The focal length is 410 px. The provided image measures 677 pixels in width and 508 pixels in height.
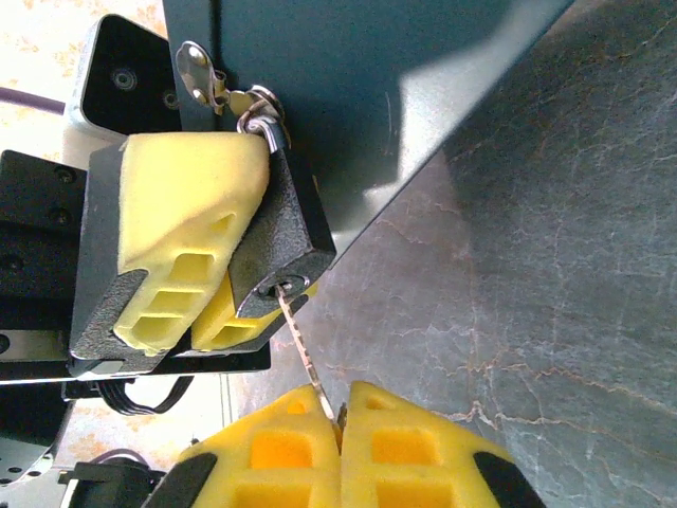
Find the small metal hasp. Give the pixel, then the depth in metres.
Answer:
(200,74), 0.111 metres

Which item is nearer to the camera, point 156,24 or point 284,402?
point 284,402

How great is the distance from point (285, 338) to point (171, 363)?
258mm

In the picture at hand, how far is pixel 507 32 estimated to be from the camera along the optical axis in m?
0.058

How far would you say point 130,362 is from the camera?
4.64 inches

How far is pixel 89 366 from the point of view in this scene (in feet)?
0.371

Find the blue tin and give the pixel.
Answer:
[360,74]

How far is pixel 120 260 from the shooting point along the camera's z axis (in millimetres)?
89

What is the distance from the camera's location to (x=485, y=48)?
2.40 inches

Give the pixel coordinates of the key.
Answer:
[305, 355]

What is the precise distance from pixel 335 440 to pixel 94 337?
0.234 ft

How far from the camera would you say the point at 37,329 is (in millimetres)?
123

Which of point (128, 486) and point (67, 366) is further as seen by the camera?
point (128, 486)

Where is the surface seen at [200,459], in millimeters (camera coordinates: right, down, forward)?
(-21, 32, 62)

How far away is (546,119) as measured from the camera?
16.1 centimetres

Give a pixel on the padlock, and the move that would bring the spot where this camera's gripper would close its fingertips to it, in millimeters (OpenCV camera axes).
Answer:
[284,241], offset (-13, -37, -7)

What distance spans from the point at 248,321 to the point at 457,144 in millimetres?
147

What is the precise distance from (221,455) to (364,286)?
208mm

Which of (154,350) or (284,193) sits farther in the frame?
(154,350)

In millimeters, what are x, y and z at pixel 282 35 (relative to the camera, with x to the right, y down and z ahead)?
(-13, -47, 90)

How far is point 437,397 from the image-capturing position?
177 mm
